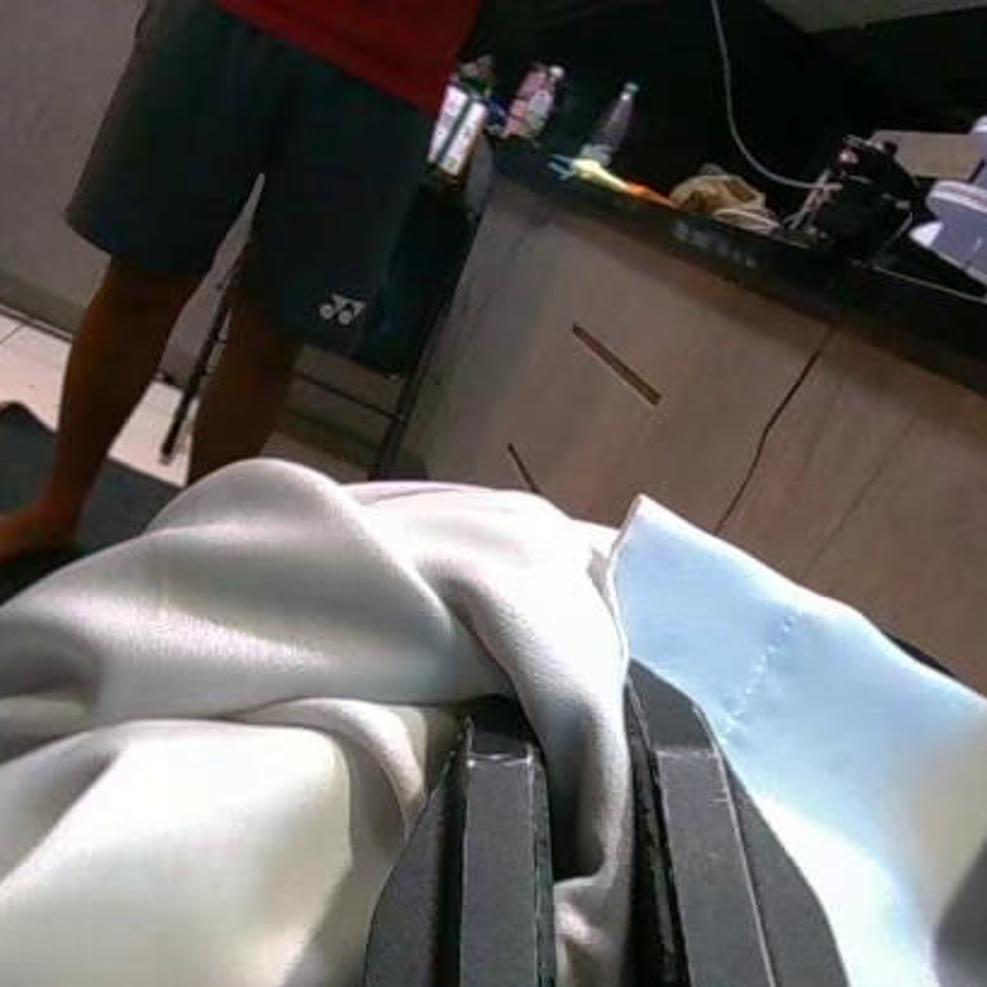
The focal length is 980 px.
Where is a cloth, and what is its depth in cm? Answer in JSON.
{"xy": [222, 107], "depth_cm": 106.2}
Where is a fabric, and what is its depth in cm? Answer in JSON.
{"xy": [398, 46], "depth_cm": 106.7}
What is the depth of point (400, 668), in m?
0.104
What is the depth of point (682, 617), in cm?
12.2
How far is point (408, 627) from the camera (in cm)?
10.5
